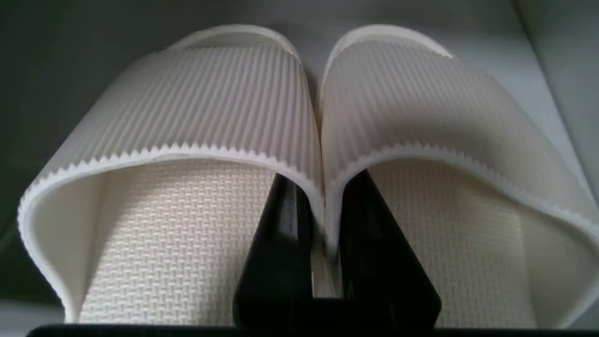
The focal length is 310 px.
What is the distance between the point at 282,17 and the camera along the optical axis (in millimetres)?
225

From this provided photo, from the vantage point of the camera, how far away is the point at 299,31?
0.708 ft

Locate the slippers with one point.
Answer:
(215, 112)
